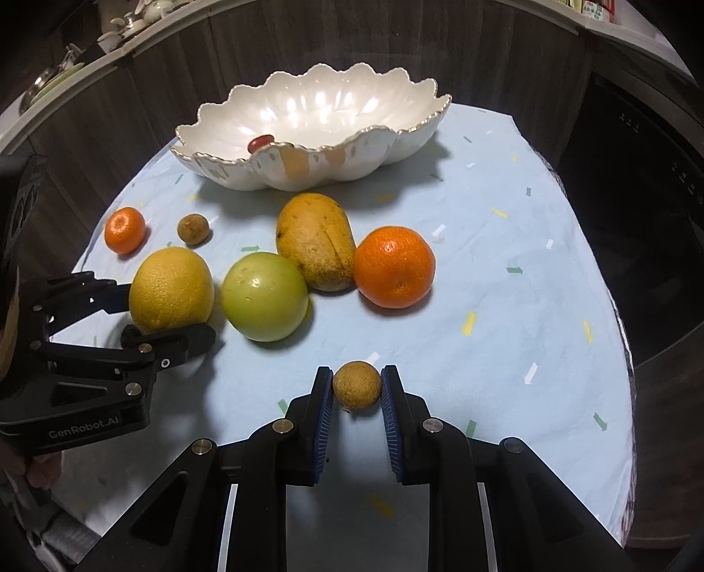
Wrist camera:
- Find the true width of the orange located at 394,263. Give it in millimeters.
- about 43 mm
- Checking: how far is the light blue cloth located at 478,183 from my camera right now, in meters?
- about 0.216 m
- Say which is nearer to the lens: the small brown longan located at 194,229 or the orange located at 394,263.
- the orange
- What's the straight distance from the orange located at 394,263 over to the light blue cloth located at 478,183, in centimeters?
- about 15.7 cm
